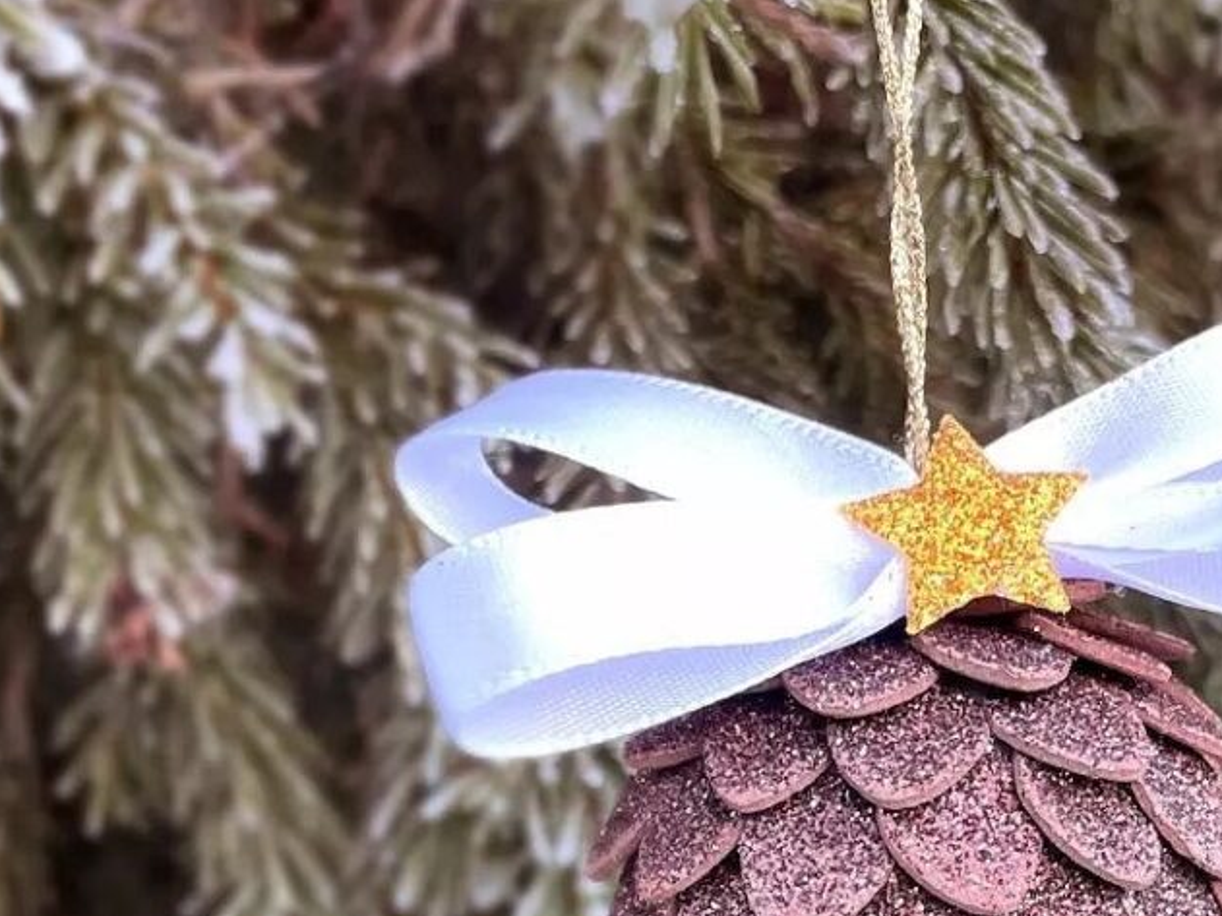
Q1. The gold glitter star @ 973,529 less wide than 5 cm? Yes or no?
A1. Yes.

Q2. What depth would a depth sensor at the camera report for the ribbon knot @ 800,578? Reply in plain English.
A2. In camera coordinates, the ribbon knot @ 800,578 has a depth of 30.3 cm.

